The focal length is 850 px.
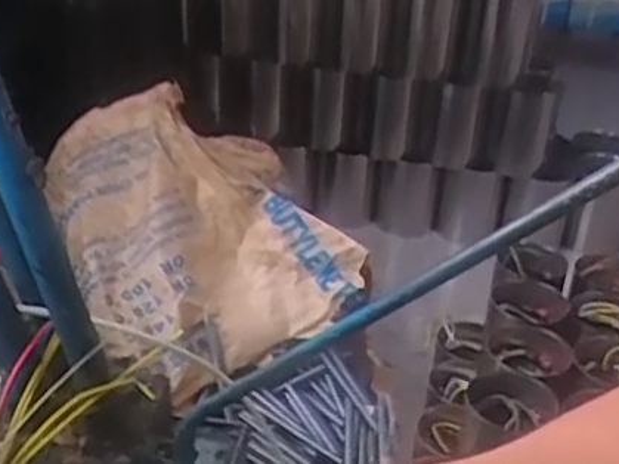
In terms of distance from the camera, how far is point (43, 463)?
2.002ft

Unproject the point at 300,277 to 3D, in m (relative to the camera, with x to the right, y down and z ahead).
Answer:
(-0.011, 0.057, 1.076)

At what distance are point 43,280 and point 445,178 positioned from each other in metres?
1.108

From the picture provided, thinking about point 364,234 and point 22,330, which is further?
point 364,234

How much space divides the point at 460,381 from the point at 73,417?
24.65 inches

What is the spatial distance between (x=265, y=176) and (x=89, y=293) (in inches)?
12.54

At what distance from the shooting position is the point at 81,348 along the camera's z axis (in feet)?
1.985

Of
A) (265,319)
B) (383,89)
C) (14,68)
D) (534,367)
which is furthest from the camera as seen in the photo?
(383,89)

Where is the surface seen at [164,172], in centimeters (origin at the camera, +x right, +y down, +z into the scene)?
(-18.9, -7.8, 110.5)

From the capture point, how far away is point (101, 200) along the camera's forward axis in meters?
1.099

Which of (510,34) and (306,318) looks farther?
(510,34)

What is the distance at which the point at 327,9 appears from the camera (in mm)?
1592

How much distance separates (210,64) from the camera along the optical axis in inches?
64.19

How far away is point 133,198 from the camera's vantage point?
43.01 inches

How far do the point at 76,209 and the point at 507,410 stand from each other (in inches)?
23.48

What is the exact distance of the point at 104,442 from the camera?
63.7 centimetres

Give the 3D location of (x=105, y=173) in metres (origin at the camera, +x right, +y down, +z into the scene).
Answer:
(-0.269, -0.077, 1.117)

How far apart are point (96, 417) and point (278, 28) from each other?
1.111m

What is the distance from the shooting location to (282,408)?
1045 mm

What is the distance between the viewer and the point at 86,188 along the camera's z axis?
1.117 m

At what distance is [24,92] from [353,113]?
24.21 inches

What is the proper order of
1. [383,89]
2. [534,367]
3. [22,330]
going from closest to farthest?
[22,330], [534,367], [383,89]

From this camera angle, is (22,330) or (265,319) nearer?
(22,330)
